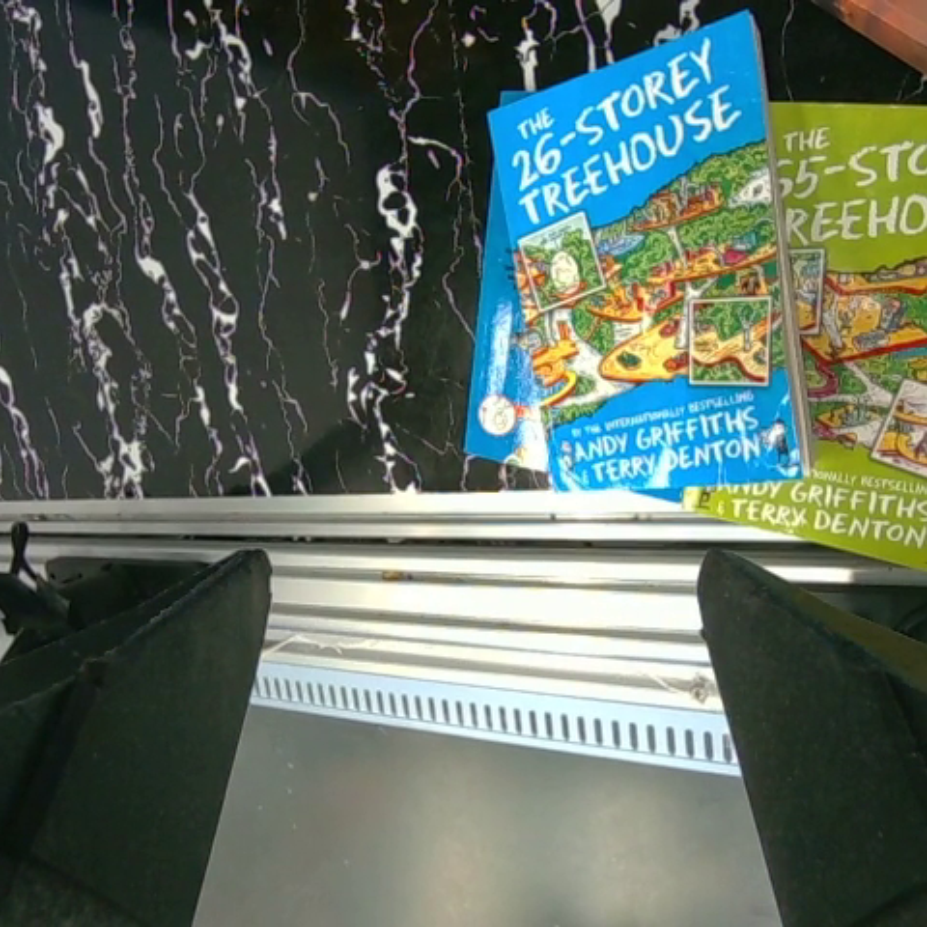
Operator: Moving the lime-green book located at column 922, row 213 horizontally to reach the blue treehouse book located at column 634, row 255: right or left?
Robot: left
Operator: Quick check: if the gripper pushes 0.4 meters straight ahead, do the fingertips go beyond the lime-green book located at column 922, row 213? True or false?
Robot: true
